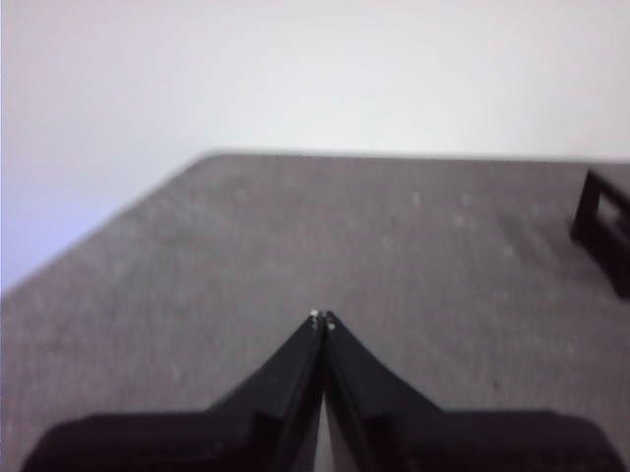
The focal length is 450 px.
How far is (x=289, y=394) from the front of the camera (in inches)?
3.33

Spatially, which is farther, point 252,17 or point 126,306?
point 252,17

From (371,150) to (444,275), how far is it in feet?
1.295

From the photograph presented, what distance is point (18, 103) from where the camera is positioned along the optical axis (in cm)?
79.1

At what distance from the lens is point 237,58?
72.5 centimetres

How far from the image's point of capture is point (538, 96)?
2.305 feet

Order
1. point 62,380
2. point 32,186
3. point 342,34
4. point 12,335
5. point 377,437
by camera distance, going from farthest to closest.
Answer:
point 32,186
point 342,34
point 12,335
point 62,380
point 377,437

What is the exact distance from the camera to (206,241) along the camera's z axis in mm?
478

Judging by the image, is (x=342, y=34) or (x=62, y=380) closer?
(x=62, y=380)

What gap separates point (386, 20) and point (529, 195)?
1.102 feet

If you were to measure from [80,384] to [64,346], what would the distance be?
0.161 ft

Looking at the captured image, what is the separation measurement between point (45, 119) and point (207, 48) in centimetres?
32.8

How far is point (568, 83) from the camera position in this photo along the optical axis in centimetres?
68.7

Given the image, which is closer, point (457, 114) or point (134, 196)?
point (457, 114)

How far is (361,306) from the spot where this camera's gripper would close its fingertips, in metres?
0.246

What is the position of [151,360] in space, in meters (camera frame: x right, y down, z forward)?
(-0.123, 0.089, 0.321)

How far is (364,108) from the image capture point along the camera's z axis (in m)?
0.736

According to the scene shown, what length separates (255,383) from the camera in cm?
9.0

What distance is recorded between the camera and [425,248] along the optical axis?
46.2 cm

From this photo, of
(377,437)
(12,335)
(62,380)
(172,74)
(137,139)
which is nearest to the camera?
(377,437)

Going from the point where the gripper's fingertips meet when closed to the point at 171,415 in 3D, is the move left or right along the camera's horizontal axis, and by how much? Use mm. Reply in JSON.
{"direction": "left", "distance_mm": 19}

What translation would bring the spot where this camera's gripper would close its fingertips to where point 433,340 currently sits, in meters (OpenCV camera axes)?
(0.084, 0.052, 0.204)

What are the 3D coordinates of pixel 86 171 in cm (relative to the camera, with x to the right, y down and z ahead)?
(-43.7, -12.0, 83.1)

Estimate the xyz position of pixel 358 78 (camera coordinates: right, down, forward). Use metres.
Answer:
(0.058, -0.254, 0.716)

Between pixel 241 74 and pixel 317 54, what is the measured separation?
0.423 ft

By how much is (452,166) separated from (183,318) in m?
0.490

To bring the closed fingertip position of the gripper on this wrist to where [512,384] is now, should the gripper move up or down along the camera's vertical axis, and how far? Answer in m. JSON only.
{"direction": "down", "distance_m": 0.071}
